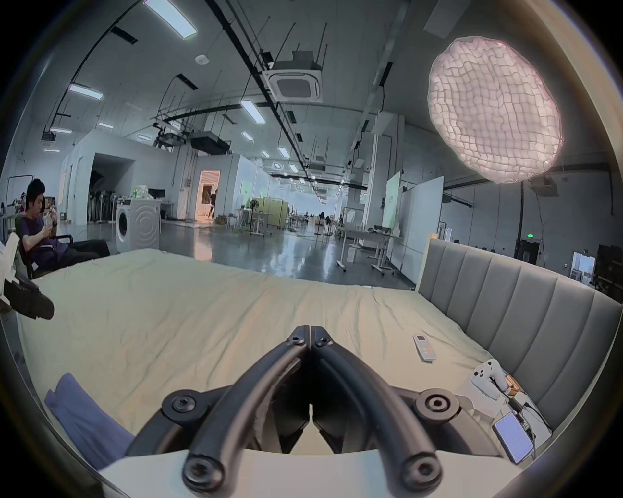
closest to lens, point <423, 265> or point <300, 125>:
point <423, 265>
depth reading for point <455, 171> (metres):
6.02
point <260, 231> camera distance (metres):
5.94
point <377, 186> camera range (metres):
5.56
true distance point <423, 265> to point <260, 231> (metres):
5.53
